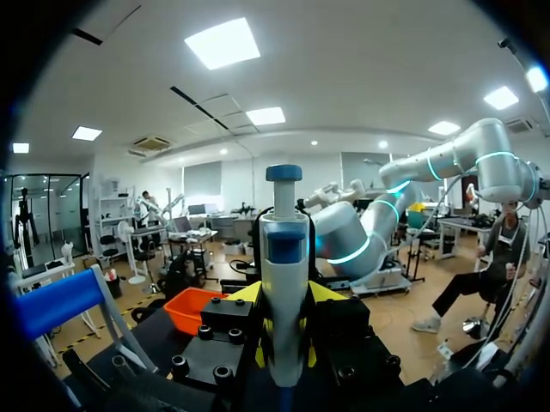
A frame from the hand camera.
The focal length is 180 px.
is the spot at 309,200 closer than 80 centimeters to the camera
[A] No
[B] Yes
A
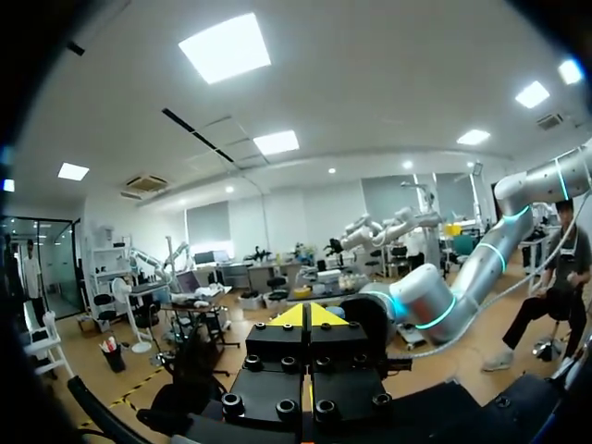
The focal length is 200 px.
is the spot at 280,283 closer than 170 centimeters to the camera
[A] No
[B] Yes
A
